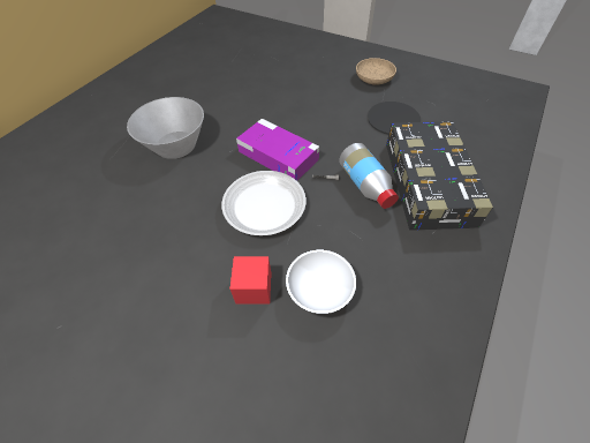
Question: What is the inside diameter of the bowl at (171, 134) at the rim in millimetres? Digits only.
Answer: 130

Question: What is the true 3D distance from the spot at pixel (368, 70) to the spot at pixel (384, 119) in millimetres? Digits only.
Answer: 173

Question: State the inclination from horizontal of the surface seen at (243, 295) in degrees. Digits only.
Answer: 90

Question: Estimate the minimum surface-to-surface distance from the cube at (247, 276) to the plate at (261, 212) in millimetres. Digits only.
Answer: 54

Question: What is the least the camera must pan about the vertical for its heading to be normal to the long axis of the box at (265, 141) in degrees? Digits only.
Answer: 38

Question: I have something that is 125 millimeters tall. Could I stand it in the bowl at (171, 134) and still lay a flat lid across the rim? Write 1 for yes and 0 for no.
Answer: 0

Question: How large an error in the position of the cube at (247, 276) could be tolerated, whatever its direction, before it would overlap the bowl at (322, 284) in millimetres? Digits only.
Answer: 23

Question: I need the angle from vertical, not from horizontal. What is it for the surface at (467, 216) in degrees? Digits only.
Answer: 0

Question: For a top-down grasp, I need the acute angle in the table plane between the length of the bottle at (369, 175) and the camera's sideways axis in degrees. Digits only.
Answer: 66

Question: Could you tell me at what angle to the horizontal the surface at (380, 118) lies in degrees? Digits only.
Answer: 0

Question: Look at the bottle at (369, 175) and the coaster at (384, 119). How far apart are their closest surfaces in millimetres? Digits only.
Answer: 92

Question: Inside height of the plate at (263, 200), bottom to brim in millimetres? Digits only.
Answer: 13

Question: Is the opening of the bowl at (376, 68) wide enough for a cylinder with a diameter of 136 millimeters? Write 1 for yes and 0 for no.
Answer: 0

